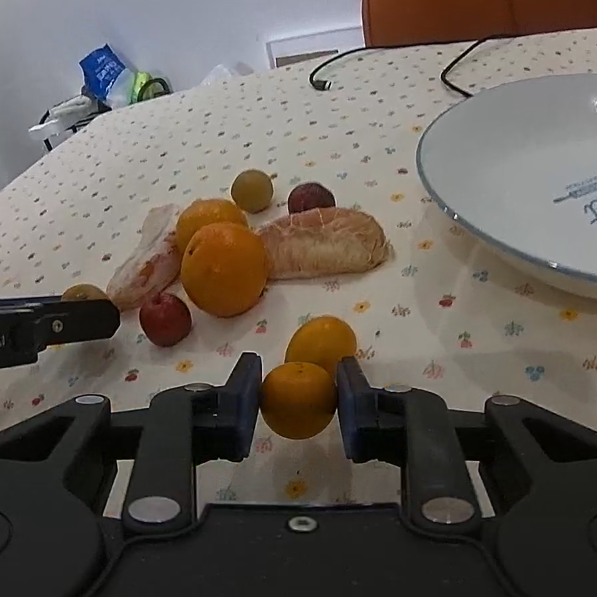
Query: To pick up the small orange @ (222, 264), how wide is it across? Report lengths in centimetres.
Result: 4
Query: What is the true 3D distance from the small orange @ (222, 264) to the yellow fruit @ (323, 340)? Report lengths in centimetres.
Result: 6
